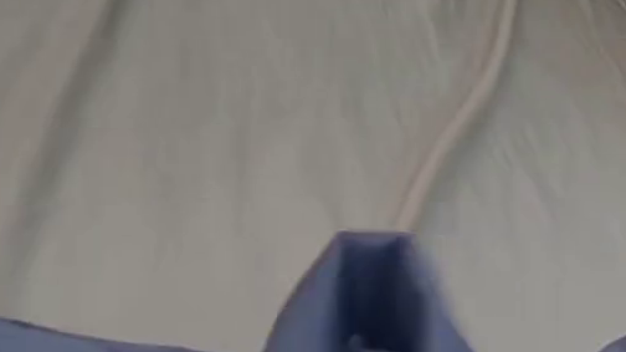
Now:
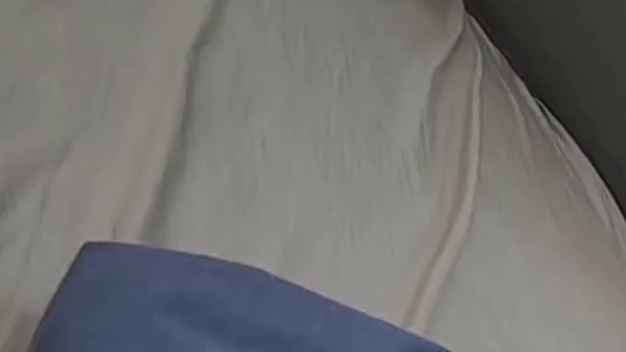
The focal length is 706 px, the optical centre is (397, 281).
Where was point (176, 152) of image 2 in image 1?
[105, 39]
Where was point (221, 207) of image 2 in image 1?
[163, 82]
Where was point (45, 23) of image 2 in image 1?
out of view
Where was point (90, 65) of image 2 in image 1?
out of view
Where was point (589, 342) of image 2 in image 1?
out of view
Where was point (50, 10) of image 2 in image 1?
out of view
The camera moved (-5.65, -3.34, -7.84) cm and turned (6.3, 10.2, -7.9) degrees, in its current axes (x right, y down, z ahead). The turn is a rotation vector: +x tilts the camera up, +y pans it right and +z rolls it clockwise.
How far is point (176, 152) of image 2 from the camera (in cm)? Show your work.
Match in image 1: (105, 39)
Lens distortion: too large to triangulate
Estimated depth: about 36.5 cm
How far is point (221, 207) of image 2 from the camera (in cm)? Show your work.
Match in image 1: (163, 82)
Lens distortion: too large to triangulate
Estimated depth: about 36.6 cm
